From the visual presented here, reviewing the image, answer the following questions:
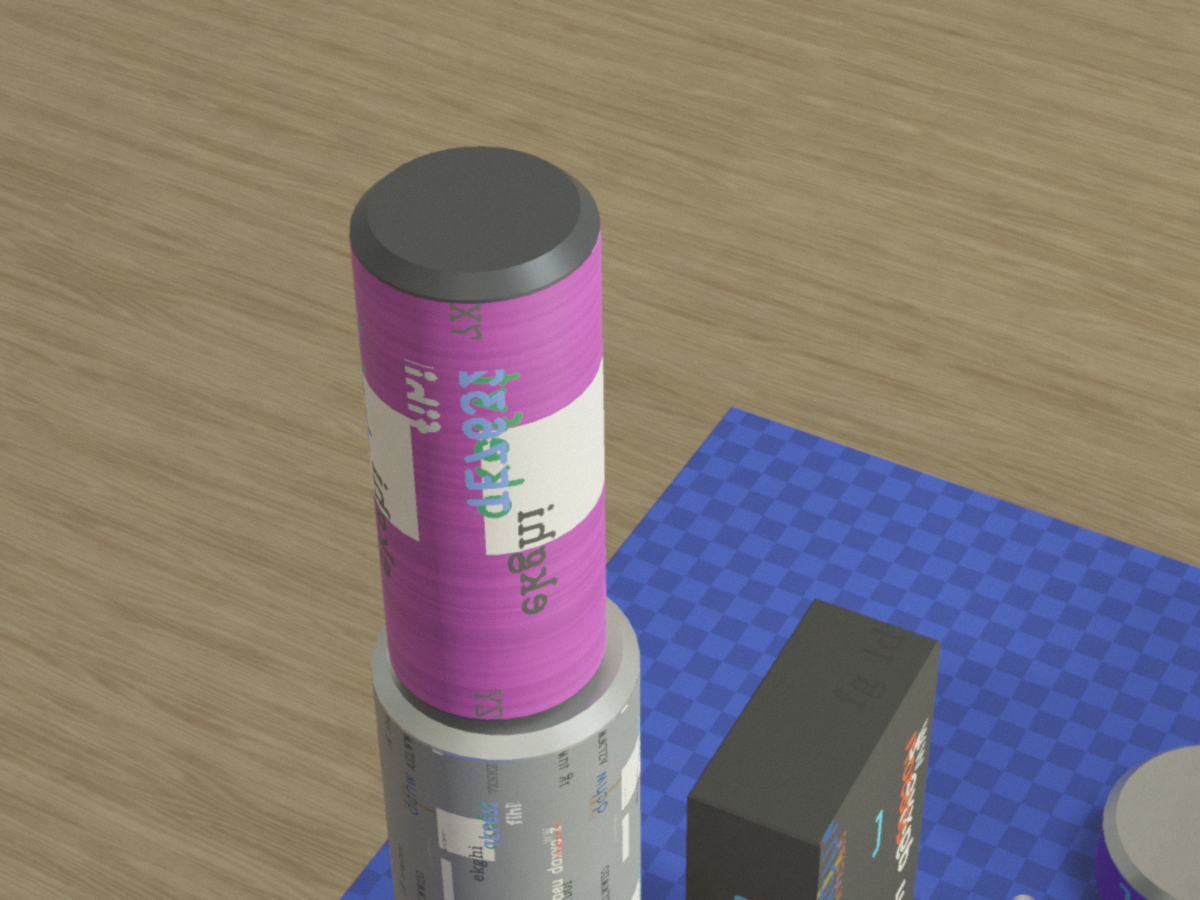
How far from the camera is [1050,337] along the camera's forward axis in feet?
8.045

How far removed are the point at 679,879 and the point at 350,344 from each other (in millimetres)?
1565

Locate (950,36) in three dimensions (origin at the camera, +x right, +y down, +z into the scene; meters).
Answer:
(0.385, -0.454, 2.847)

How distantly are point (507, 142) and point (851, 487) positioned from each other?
1.660 m

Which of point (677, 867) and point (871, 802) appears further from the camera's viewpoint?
point (677, 867)

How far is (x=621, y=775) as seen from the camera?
640 mm

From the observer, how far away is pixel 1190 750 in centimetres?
93.2

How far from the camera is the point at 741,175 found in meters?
2.655

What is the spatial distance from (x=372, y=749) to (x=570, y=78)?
3.204 feet

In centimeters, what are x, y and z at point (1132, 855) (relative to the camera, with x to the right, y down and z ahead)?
(18.4, 14.0, 89.6)

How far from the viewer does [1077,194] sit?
2624mm

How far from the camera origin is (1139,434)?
234.6cm

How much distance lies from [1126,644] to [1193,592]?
42mm

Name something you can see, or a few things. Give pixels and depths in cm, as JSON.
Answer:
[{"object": "can", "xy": [485, 427], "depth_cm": 55.0}]

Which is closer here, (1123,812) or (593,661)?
(593,661)

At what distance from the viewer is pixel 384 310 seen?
0.539 metres

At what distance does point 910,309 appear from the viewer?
2487 millimetres

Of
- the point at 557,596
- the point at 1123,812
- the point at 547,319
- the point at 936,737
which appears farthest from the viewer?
the point at 936,737
